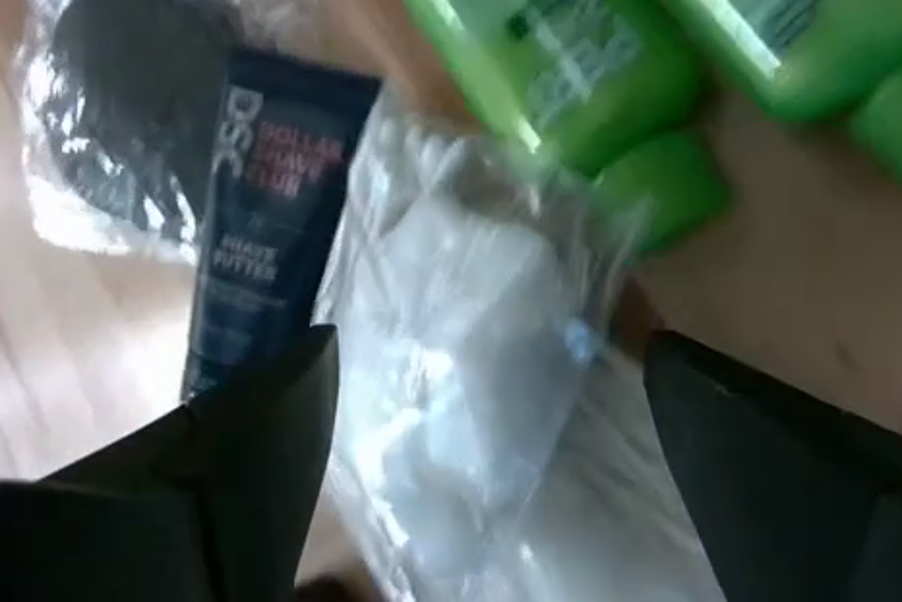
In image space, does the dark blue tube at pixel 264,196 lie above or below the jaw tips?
above
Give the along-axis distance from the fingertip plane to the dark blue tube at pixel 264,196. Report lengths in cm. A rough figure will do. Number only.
7
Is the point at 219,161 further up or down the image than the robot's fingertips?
up
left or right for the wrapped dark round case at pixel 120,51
left
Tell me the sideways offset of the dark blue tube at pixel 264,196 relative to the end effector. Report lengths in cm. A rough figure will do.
6 left
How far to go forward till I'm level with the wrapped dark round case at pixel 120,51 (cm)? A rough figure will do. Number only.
11
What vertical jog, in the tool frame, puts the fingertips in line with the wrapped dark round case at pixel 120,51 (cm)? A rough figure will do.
5 up
